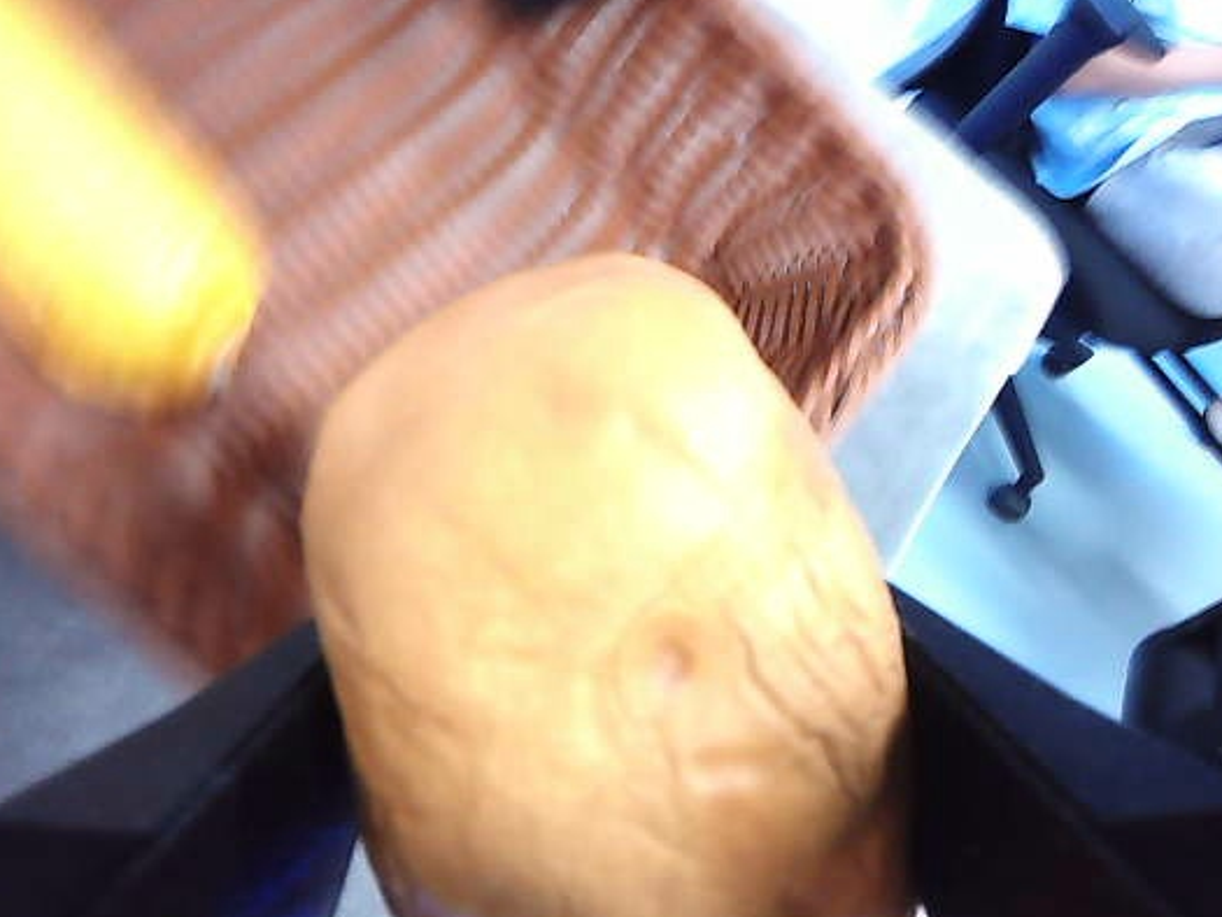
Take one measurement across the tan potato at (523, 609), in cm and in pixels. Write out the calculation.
Real size ≈ 6.7 cm
Edges: (318, 616), (890, 598)
Size in the image = sqrt((890 - 318)^2 + (616 - 598)^2) = 572 px
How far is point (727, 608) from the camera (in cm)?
10.9
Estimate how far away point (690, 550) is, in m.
0.108
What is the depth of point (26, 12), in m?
0.228
